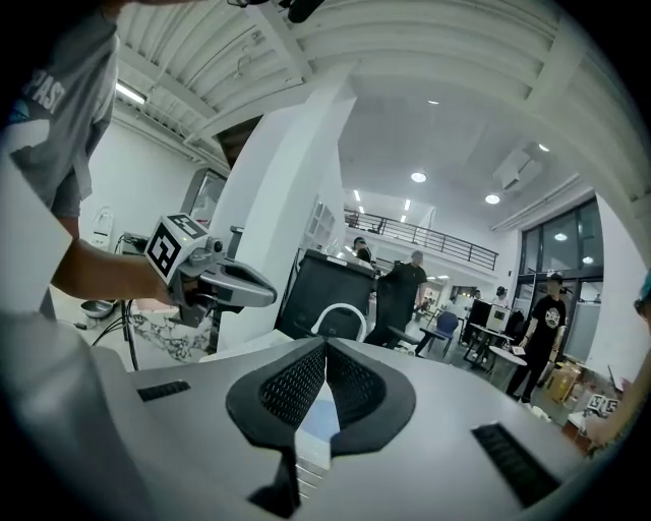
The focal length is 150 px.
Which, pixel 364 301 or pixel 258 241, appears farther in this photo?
pixel 364 301

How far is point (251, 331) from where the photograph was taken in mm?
726

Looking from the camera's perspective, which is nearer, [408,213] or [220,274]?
[220,274]

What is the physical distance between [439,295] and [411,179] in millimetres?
4387

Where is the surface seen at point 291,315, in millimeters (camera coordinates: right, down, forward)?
(-256, 375, 1051)

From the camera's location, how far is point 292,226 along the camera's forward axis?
30.87 inches

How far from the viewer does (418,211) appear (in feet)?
17.89

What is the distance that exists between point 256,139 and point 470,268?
6.88m

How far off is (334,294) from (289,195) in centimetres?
65.2

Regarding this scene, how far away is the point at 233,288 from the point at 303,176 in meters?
0.72

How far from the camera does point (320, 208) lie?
2.38 metres

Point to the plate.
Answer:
[317, 419]

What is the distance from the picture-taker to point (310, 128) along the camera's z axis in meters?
0.66

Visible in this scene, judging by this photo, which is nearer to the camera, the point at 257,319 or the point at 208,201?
the point at 257,319

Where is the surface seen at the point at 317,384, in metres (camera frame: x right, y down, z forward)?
(-0.007, 0.084, 0.091)

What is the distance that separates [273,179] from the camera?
2.291ft

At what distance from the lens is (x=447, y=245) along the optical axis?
192.23 inches

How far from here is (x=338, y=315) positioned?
98.3cm
